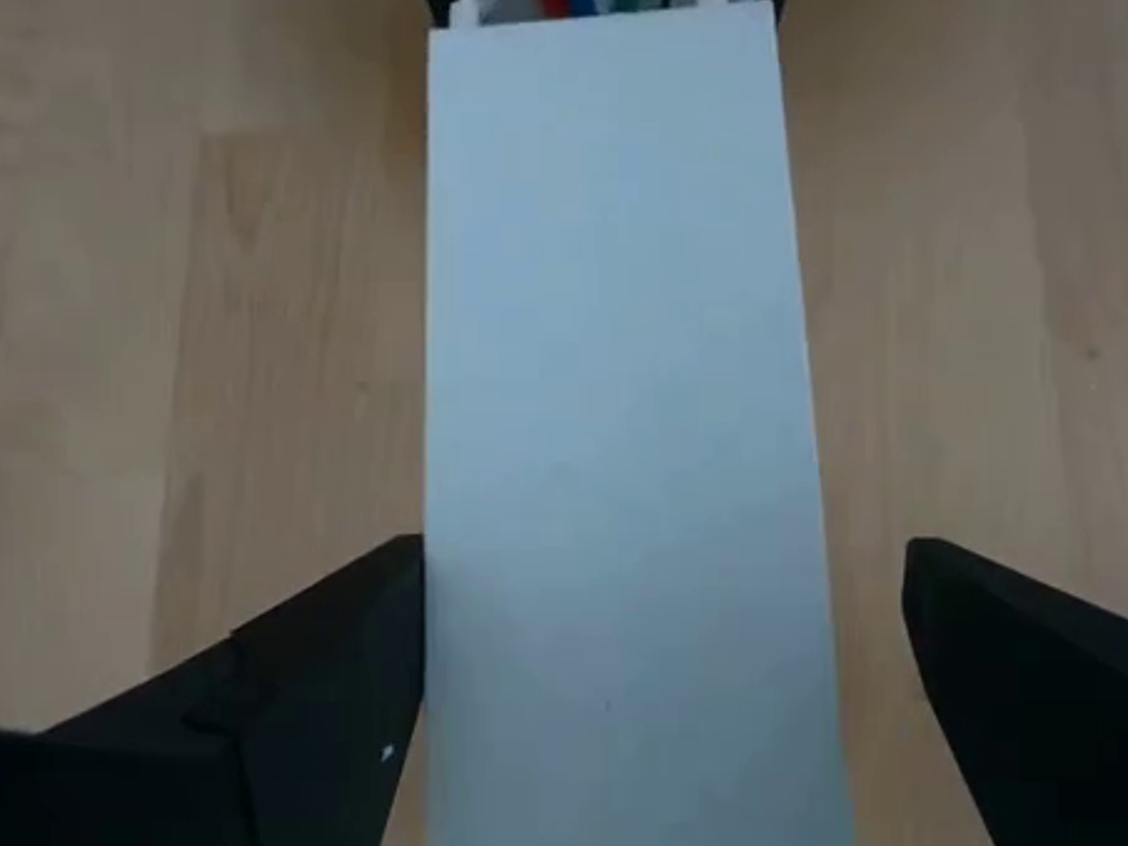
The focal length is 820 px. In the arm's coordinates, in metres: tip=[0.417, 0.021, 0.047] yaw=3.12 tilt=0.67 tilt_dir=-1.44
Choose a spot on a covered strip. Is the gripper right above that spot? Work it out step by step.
Covered strip: at (617, 482)
Going straight down, the gripper lands at: (666, 573)
Gap right in the picture ≈ -0.005 m
Gap up in the picture ≈ 0.009 m
Picture right, in the arm's axes = (cos(yaw), sin(yaw)) = (cos(3.12), sin(3.12)) = (-1.000, 0.022)
Picture up, in the arm's axes = (-sin(yaw), cos(yaw)) = (-0.022, -1.000)
Move = gap right * picture right + gap up * picture up = -0.005 * (-1.000, 0.022) + 0.009 * (-0.022, -1.000) = (0.005, -0.009) m
Goal = tip + move = (0.417, 0.021) + (0.005, -0.009) = (0.422, 0.012) m
Distance to move = sqrt(0.005^2 + (-0.009)^2) = 0.010 m
Lined up (within 0.02 m)? 0.010 < 0.02, so yes
